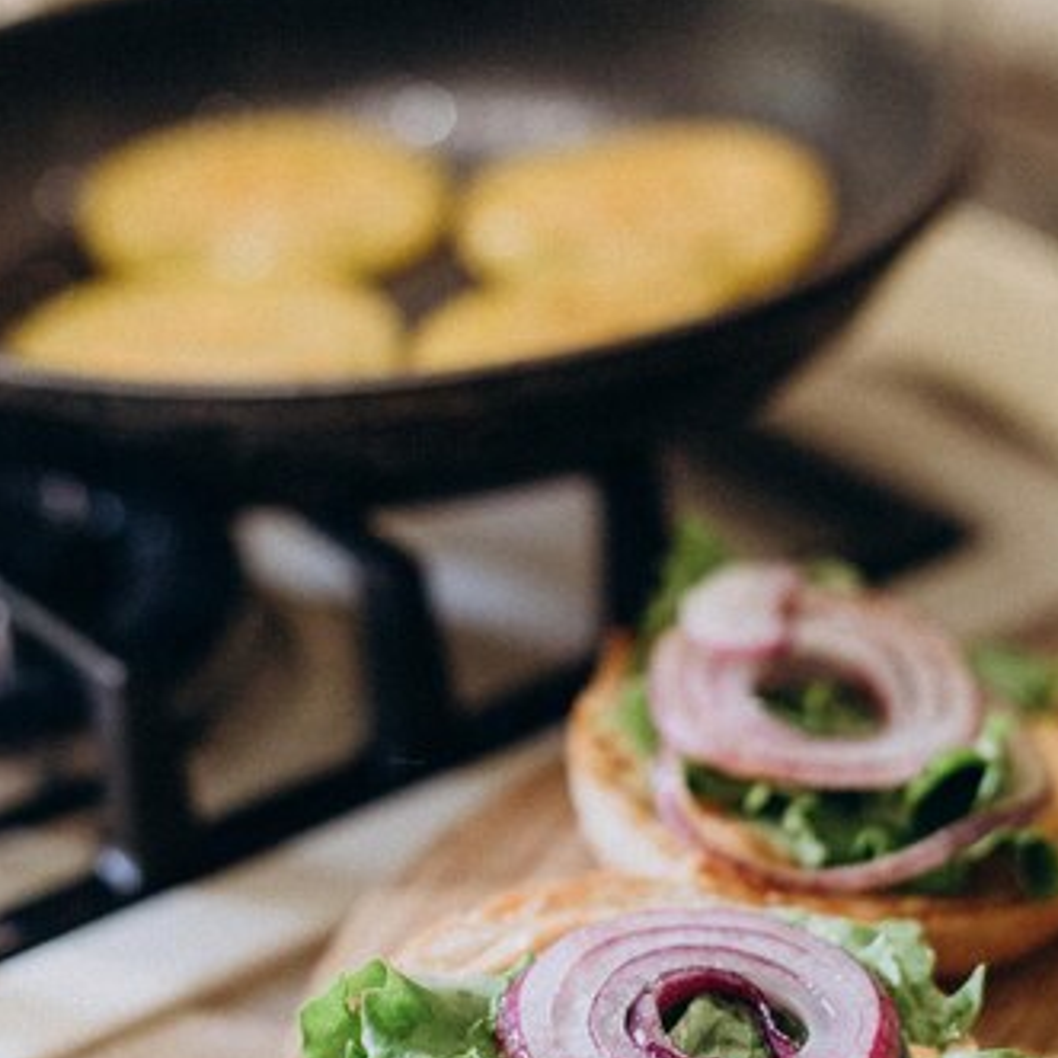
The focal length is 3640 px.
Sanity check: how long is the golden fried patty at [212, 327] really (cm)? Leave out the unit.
9.1
